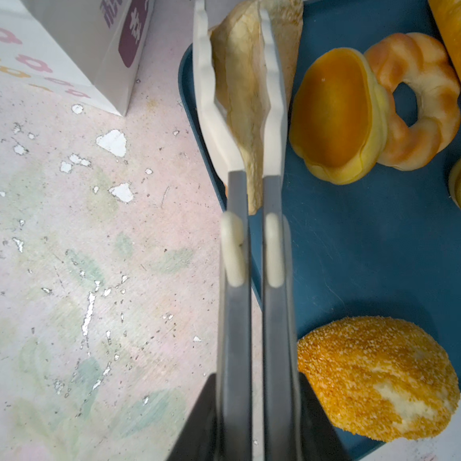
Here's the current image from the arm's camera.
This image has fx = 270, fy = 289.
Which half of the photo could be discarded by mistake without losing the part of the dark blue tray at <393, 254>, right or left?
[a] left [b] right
a
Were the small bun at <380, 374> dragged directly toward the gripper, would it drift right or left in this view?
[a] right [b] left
b
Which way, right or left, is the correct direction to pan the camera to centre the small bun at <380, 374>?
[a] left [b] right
b
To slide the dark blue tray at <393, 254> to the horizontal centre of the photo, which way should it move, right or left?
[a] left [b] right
a
